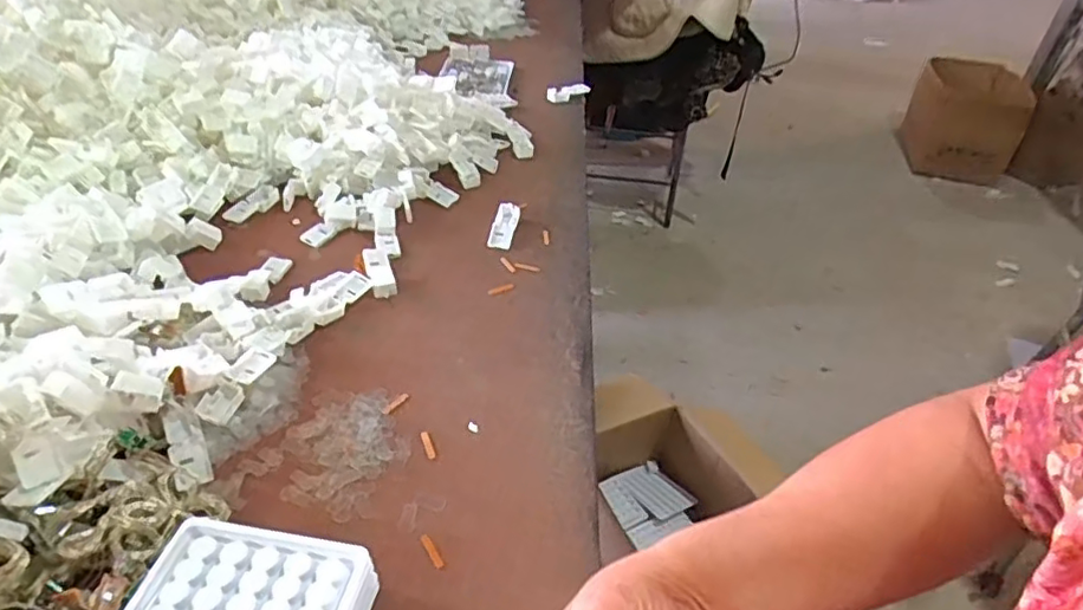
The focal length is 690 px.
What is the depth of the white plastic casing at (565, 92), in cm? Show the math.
Opposite edges: (546, 96), (590, 90)
Actual size ≈ 5.8 cm
Apparent size = √((590 - 546)² + (96 - 90)²) = 44 px
Depth = focal length · actual size / apparent size = 690 · 5.8 / 44 = 91.0 cm
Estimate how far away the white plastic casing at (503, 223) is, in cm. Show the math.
Opposite edges: (512, 203), (496, 249)
Actual size ≈ 4.5 cm
Apparent size = √((512 - 496)² + (249 - 203)²) = 49 px
Depth = focal length · actual size / apparent size = 690 · 4.5 / 49 = 63.4 cm
